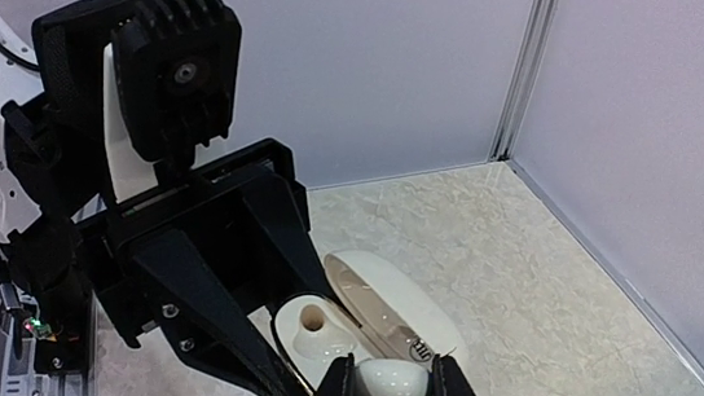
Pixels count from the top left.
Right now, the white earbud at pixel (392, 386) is 0.013 meters from the gripper tips.
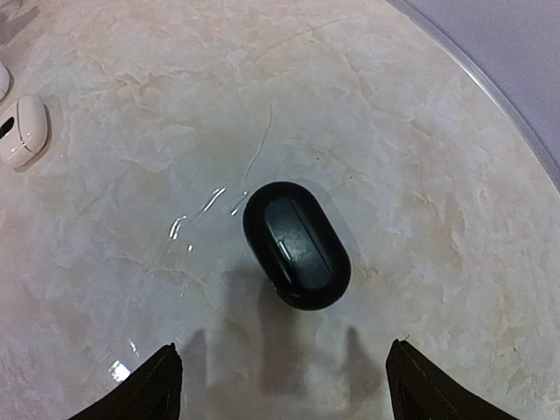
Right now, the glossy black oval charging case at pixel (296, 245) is 0.056 meters from the gripper tips.
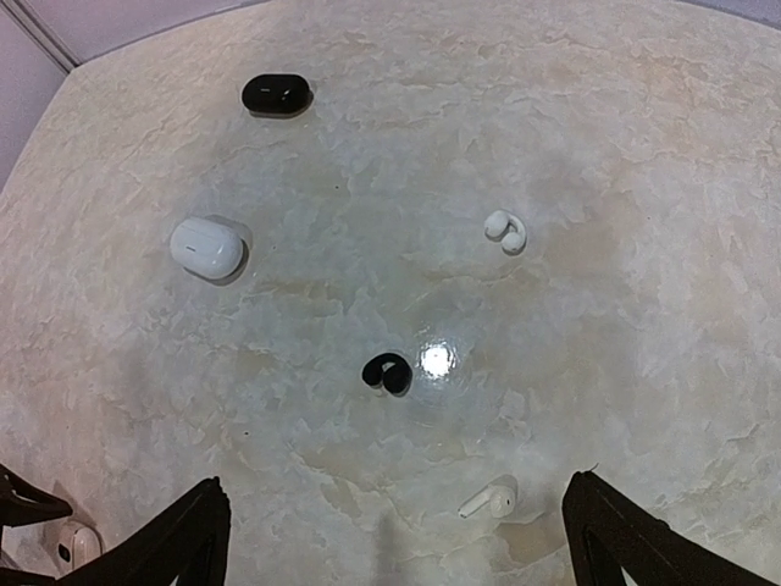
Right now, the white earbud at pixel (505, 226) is 0.198 meters from the gripper tips.
